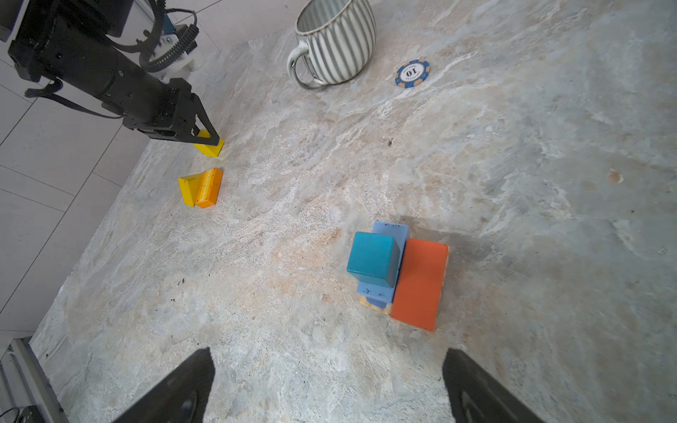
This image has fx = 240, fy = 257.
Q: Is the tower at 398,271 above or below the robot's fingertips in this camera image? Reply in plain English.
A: In the camera image, the tower at 398,271 is above the robot's fingertips.
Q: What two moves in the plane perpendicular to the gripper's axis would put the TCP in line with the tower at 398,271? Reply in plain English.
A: Move the gripper 2.3 inches right and 1.0 inches down.
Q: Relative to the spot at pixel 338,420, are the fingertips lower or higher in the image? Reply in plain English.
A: In the image, the fingertips appear higher than the spot at pixel 338,420.
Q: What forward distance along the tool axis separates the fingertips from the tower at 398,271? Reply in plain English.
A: Close to 3.5 inches.
